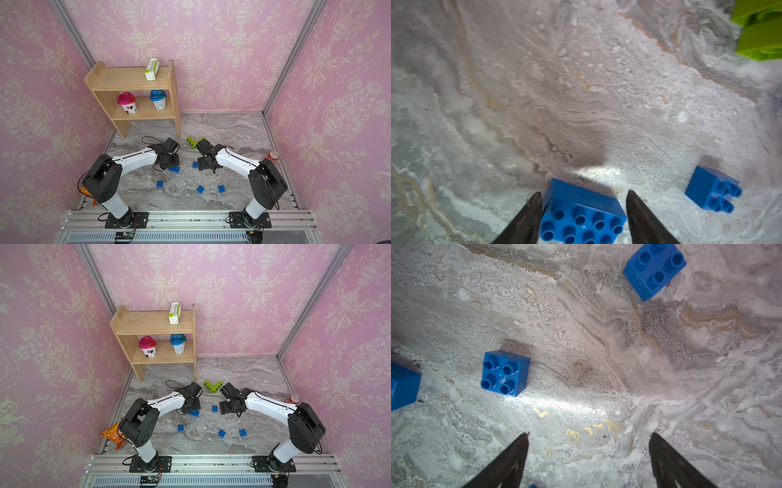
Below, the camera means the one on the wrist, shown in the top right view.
> What is the current distance between the fingertips and the long blue brick at x=581, y=213 (mm)? Reply in plain English.
9 millimetres, roughly.
